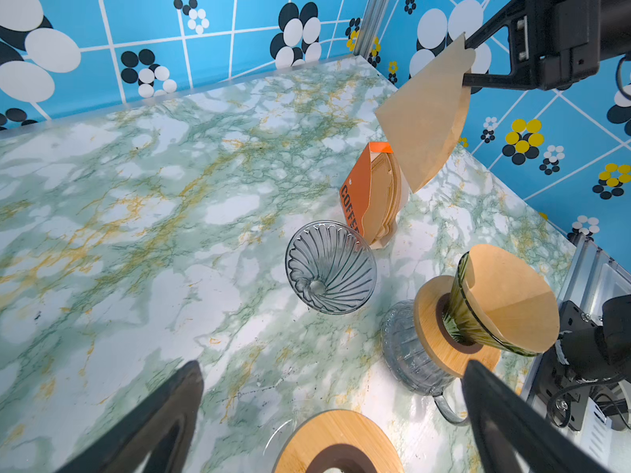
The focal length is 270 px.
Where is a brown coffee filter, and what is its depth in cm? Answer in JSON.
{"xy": [424, 123], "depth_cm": 26.1}
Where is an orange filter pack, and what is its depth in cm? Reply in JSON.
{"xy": [370, 197], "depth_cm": 38.0}
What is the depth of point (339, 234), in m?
0.343
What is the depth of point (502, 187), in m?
0.623
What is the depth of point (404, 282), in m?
0.422
